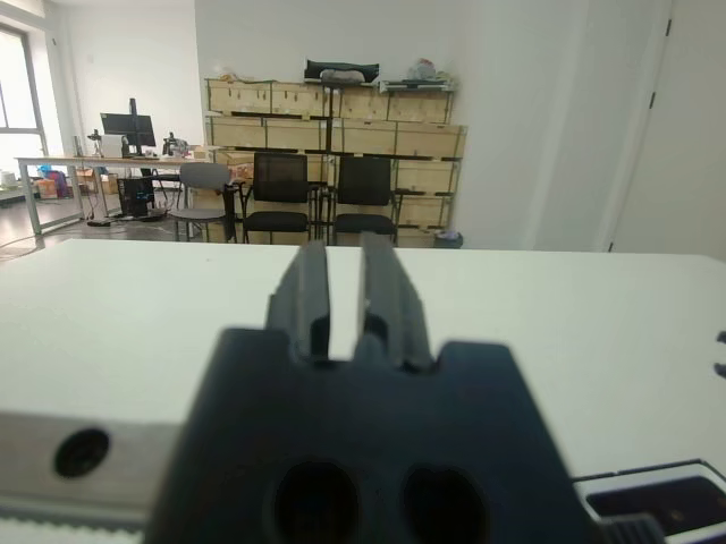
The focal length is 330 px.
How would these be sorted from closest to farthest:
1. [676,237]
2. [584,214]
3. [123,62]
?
1. [676,237]
2. [584,214]
3. [123,62]

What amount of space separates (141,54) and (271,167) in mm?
2323

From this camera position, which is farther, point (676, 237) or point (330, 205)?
point (330, 205)

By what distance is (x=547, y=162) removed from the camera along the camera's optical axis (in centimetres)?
201.3

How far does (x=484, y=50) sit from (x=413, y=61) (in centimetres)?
50.2

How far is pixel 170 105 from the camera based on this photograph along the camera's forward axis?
3.394m

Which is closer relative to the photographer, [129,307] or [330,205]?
[129,307]

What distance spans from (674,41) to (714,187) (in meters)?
0.834

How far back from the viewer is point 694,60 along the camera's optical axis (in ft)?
4.693

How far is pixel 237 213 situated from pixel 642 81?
2.433 meters

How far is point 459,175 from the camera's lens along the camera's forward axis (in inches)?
92.05

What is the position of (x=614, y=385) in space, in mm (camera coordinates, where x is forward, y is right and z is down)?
(305, 250, 104)

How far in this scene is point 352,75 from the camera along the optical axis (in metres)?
2.215

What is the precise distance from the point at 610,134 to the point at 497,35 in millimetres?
900

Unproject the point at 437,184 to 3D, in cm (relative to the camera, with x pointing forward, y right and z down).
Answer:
(242.2, 68.2, -64.9)

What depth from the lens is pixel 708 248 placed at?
132.2 cm

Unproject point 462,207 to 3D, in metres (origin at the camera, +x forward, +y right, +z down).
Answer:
(2.377, 0.846, -0.468)

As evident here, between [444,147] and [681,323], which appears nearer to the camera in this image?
[681,323]

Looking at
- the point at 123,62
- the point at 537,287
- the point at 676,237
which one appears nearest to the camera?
the point at 537,287

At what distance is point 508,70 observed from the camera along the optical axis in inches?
80.20

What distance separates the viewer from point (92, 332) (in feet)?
1.148

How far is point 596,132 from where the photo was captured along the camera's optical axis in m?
1.846

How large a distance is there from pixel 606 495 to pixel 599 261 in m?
0.670
